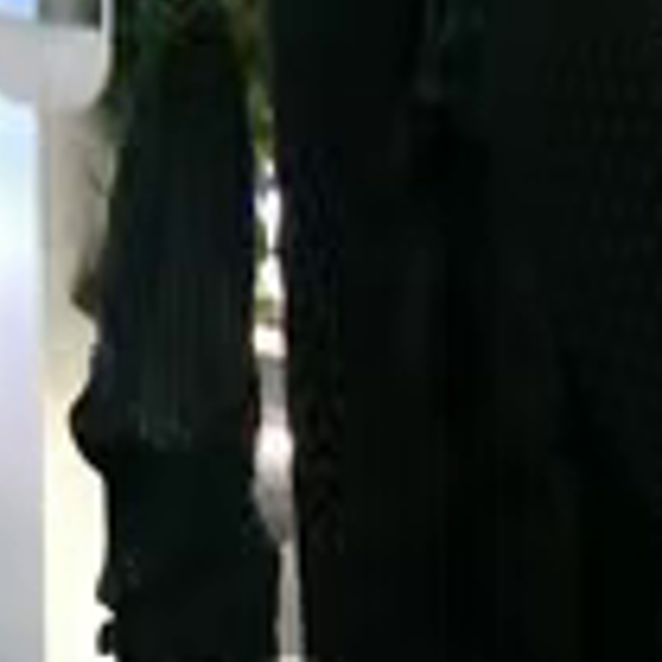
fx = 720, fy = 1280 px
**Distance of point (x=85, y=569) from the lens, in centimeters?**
About 292.9 centimeters

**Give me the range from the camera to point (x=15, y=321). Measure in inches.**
About 107.2 inches

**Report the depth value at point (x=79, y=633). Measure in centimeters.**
About 293.4 centimeters

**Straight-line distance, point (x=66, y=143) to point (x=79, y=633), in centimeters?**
About 104.8 centimeters

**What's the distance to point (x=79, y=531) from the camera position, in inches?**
About 113.6 inches

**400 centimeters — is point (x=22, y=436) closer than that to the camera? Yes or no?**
Yes

